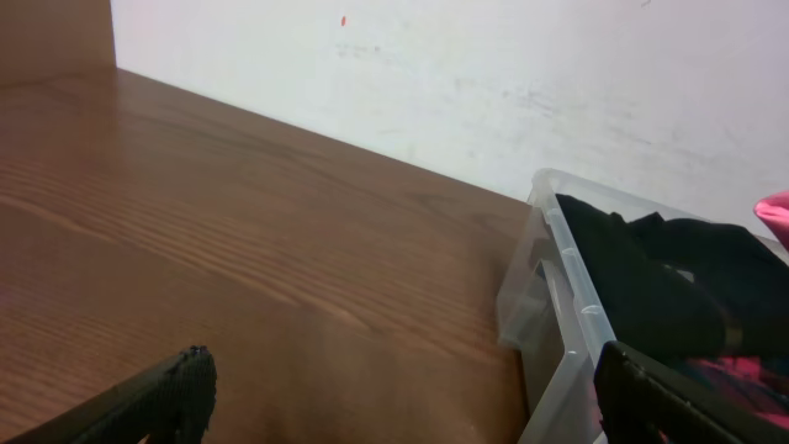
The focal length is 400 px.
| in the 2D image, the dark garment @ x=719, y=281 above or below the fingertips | above |
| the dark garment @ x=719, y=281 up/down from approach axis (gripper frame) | down by 7.9 centimeters |
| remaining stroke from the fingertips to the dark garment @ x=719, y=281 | 14.9 centimeters |
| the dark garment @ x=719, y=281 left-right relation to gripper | right |
